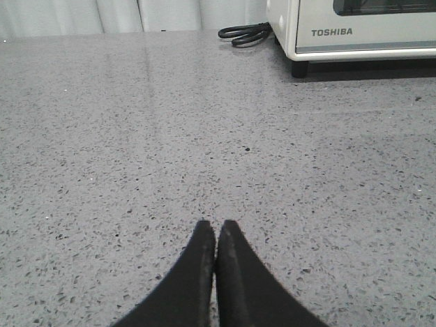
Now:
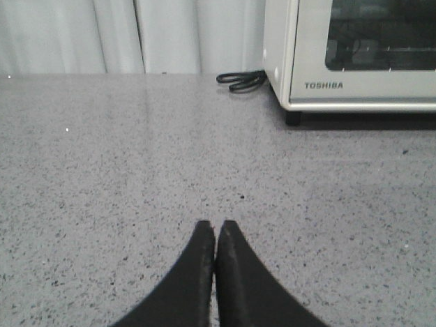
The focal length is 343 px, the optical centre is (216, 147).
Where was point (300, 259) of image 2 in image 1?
[308, 206]
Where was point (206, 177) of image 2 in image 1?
[210, 131]
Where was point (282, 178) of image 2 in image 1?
[289, 130]
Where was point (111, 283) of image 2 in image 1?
[116, 235]
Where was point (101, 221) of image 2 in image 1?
[104, 177]
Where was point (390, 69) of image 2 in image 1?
[402, 11]
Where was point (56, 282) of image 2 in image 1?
[60, 235]
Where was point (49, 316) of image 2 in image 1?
[54, 268]
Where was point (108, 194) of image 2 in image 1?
[110, 151]
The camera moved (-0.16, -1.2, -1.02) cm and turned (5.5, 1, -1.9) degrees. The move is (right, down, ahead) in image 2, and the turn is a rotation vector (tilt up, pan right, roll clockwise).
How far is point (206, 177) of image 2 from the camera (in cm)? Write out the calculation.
Same point in image 1: (210, 131)
Lens distortion: small
Without the rotation = (210, 131) rotated by (-5.5, -1, 1.9) degrees = (204, 164)
Shift in y = 164 − 177 = -13 px
Pixels from centre = 164 − 147 = 17 px
Depth = (focal length × move down − pixels from centre × move ahead) ÷ shift = (343 × (-1.2) − 17 × (-1.02)) ÷ (-13) = (-411.6 − (-17.34)) ÷ (-13) = -394.26 ÷ (-13) = 30.3 cm
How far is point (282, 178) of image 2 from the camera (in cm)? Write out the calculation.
Same point in image 1: (289, 130)
Lens distortion: small
Without the rotation = (289, 130) rotated by (-5.5, -1, 1.9) degrees = (283, 165)
Shift in y = 165 − 178 = -13 px
Pixels from centre = 165 − 147 = 18 px
Depth = (focal length × move down − pixels from centre × move ahead) ÷ shift = (343 × (-1.2) − 18 × (-1.02)) ÷ (-13) = (-411.6 − (-18.36)) ÷ (-13) = -393.24 ÷ (-13) = 30.2 cm
